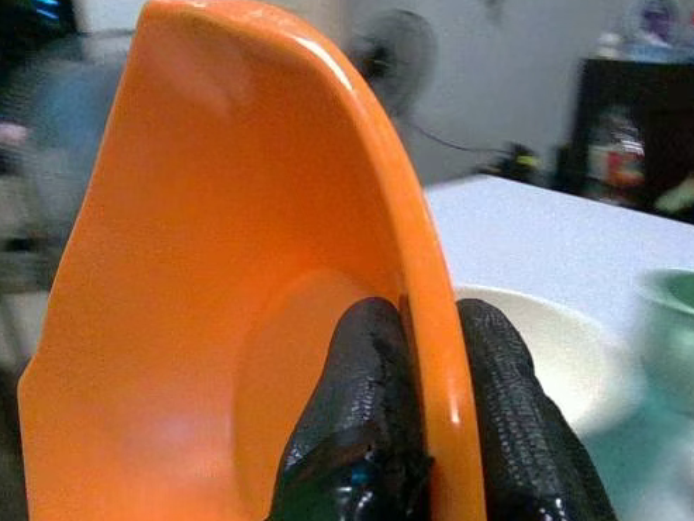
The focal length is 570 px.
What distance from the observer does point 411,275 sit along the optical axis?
0.07m

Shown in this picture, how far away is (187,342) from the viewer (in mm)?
182

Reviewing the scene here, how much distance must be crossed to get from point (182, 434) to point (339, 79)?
141 mm

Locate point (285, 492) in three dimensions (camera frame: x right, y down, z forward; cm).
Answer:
(-0.7, 2.5, 6.0)

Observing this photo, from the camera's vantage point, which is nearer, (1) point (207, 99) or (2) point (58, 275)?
(1) point (207, 99)

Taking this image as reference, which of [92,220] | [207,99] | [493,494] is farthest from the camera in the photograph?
[92,220]

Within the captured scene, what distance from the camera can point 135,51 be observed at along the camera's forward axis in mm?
126

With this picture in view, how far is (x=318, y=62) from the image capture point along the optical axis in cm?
8.2

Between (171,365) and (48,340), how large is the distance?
44 millimetres

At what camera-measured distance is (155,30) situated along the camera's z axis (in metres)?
0.12

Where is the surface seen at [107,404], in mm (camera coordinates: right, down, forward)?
(-79, 48, 191)

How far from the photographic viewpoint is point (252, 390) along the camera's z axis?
0.17 metres

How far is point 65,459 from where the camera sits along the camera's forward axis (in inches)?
7.43

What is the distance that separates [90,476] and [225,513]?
4.9cm

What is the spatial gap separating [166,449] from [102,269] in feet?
0.20

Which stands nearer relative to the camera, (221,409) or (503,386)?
(503,386)

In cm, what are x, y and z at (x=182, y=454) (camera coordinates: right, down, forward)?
(-5.2, 6.2, 18.1)

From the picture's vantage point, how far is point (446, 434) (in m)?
0.06

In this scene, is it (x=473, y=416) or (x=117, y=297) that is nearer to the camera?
(x=473, y=416)

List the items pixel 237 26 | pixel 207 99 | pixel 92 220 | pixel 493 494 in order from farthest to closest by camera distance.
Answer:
pixel 92 220, pixel 207 99, pixel 237 26, pixel 493 494

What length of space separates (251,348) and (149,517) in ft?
0.20

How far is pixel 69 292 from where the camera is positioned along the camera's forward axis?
0.611 ft
